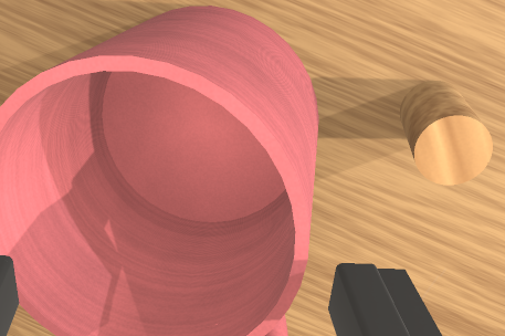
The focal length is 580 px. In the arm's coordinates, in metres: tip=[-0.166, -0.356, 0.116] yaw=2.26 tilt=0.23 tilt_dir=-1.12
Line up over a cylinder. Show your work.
Cylinder: at (444, 134)
Going straight down, the gripper lands at: (236, 148)
Gap right in the image ≈ 0.059 m
Gap up in the image ≈ 0.023 m
Image right, in the arm's axes = (cos(yaw), sin(yaw)) = (cos(2.26), sin(2.26)) = (-0.636, 0.772)
Image up, in the arm's axes = (-sin(yaw), cos(yaw)) = (-0.772, -0.636)
Move = gap right × image right + gap up × image up = 0.059 × (-0.636, 0.772) + 0.023 × (-0.772, -0.636) = (-0.055, 0.031) m
Goal = tip + move = (-0.166, -0.356) + (-0.055, 0.031) = (-0.221, -0.325) m
Distance to move = √((-0.055)² + 0.031²) = 0.063 m
Lined up before the move (within 0.02 m)? 0.063 ≥ 0.02, so no
